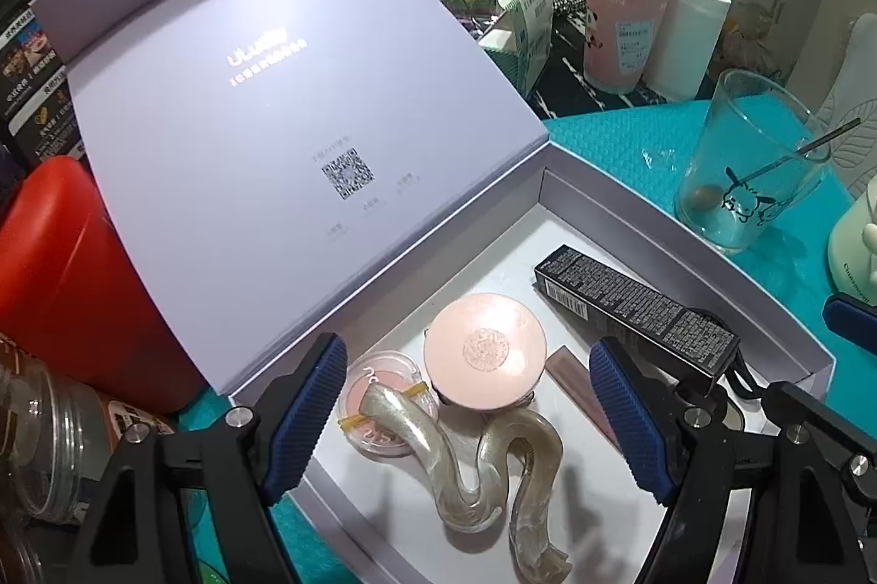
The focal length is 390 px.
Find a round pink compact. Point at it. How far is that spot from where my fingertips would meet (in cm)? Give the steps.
Where the fingertips would meet: at (463, 335), depth: about 13.1 cm
Round pink compact: at (484, 351), depth: about 14.9 cm
Forward = object depth - fingertip depth = 14.9 - 13.1 = 1.8 cm
Right of the fingertips: about 0.8 cm
Down from the fingertips: about 1.2 cm
Total distance = sqrt(forward^2 + right^2 + down^2) = sqrt(1.8^2 + 0.8^2 + 1.2^2) = 2.3 cm
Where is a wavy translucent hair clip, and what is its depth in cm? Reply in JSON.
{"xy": [499, 472], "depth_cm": 13.7}
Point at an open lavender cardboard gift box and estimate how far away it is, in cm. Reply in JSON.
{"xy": [775, 307], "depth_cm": 15.4}
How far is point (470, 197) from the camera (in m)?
0.20
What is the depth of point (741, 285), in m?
0.17
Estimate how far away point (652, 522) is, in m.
0.14
